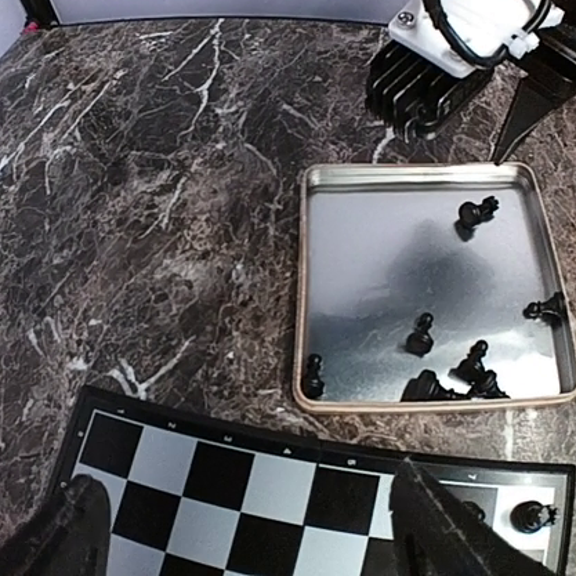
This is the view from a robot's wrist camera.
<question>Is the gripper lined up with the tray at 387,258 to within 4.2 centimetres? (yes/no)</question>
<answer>No</answer>
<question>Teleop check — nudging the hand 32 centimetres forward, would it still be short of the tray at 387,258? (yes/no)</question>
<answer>No</answer>
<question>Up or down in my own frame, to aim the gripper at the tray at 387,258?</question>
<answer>Down</answer>
